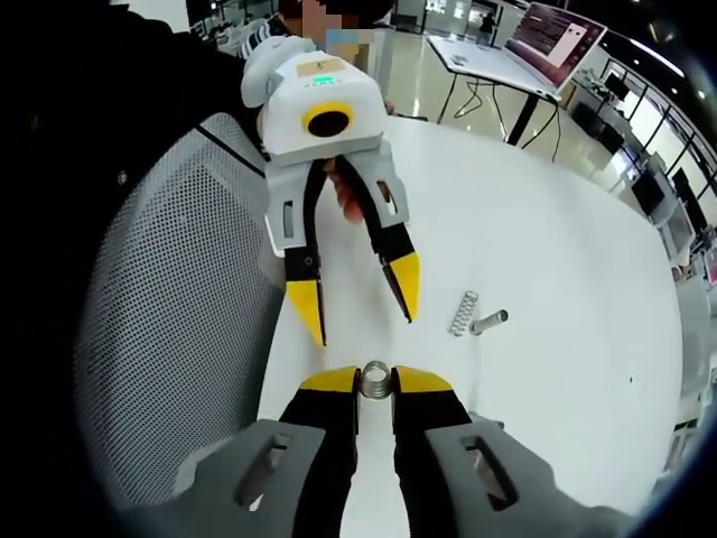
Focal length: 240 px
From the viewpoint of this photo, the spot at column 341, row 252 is 10.7 in away.
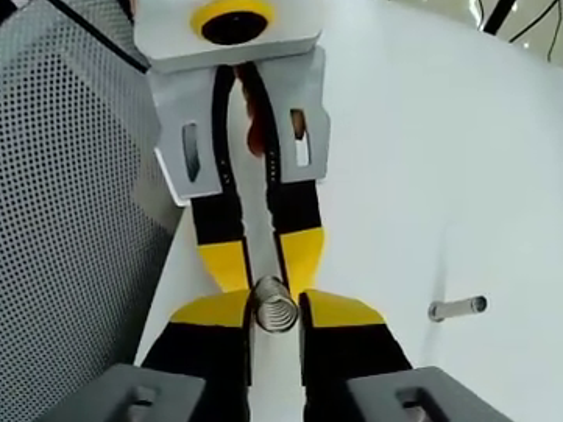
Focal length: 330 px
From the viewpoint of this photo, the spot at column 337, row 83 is 12.1 in away.
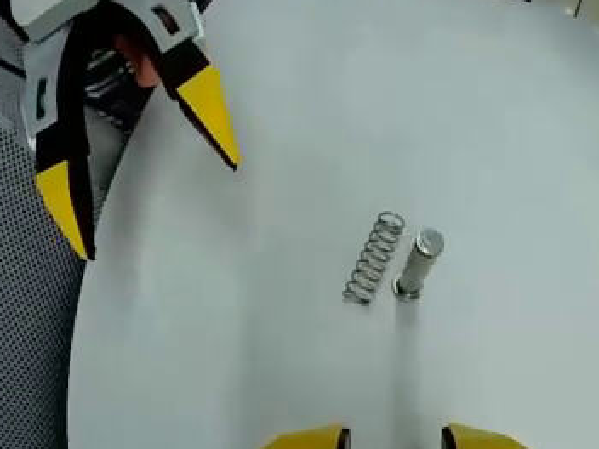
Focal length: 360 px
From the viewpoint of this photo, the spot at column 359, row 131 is 9.5 in away.
